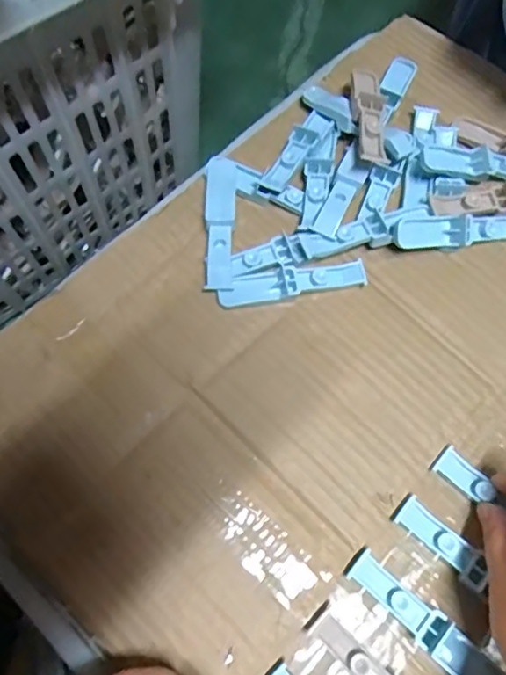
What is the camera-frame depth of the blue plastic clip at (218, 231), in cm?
37.6
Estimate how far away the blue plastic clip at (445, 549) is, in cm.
31.5
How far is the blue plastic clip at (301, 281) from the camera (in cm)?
36.3
